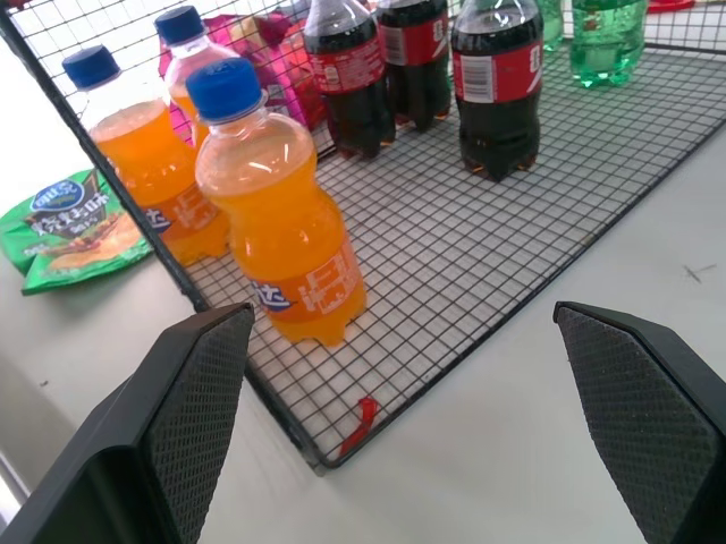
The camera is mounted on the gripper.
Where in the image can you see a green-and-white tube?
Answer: not in view
